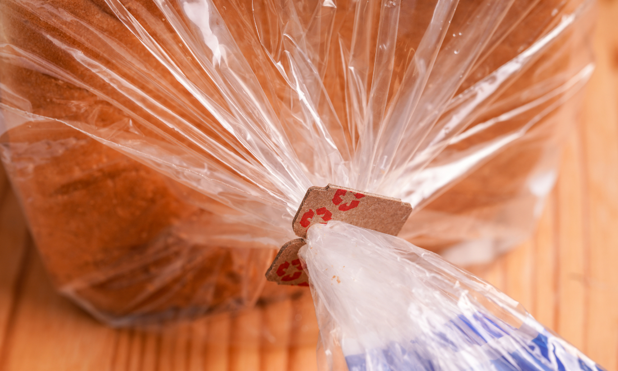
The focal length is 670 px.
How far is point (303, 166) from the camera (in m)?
0.118
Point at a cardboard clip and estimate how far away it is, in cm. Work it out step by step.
Location: (340, 211)
Opposite edges: (266, 274), (398, 199)
Size in the image = √((398 − 266)² + (274 − 199)²) = 152 px
Physical size ≈ 2.6 cm
Depth = focal length × physical size ÷ size in the image = 670 × 2.6 ÷ 152 = 11.5 cm
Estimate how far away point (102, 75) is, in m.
0.110
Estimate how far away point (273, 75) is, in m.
0.116
